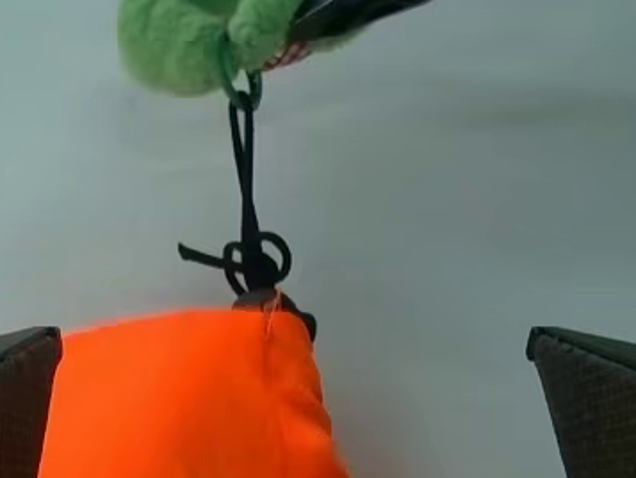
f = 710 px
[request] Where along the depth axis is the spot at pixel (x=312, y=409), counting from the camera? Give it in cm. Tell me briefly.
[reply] The distance between the lens and the spot at pixel (x=312, y=409) is 14.7cm.
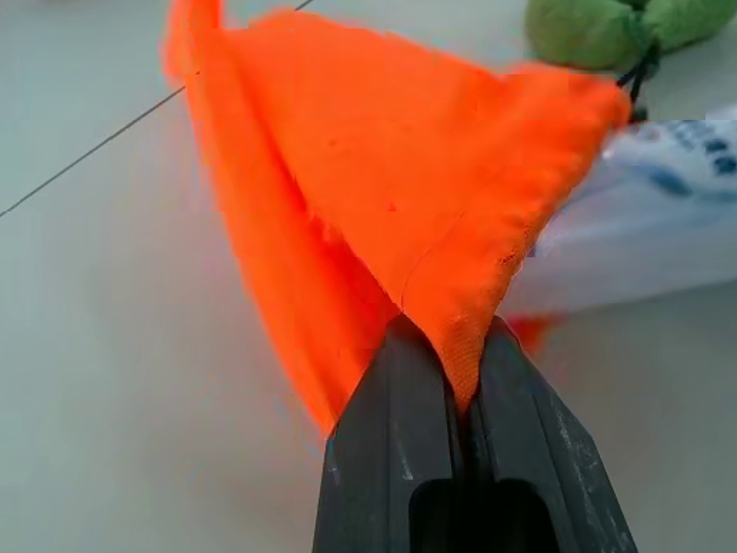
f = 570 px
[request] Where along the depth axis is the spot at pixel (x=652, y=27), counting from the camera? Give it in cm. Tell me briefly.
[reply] The distance between the lens and the spot at pixel (x=652, y=27) is 19.4cm.
